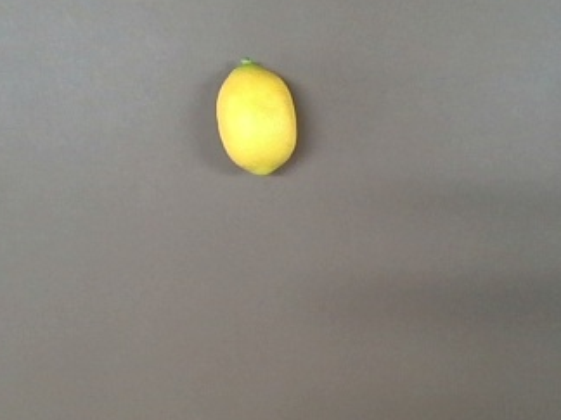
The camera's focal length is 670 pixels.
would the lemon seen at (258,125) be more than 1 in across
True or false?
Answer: True
